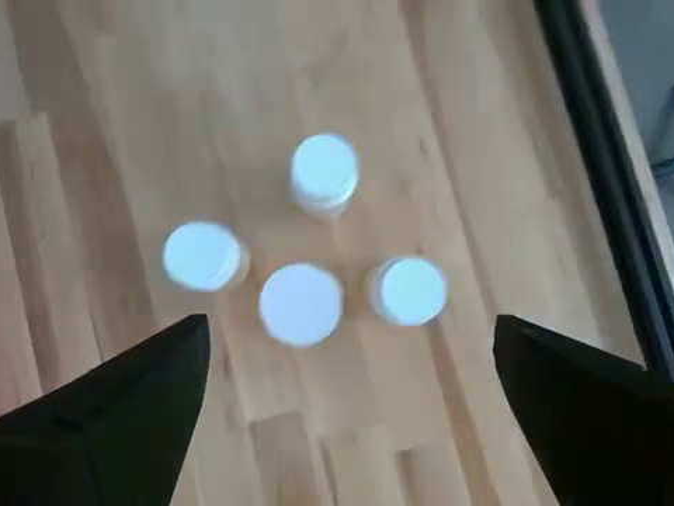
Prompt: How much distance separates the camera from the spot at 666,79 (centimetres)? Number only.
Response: 109.2

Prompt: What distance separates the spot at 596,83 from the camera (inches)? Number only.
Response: 12.2

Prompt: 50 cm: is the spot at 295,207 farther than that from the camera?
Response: No.

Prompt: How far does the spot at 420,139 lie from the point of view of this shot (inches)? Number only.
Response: 12.7

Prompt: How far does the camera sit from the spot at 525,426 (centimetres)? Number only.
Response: 9.5

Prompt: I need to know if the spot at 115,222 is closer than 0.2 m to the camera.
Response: No.

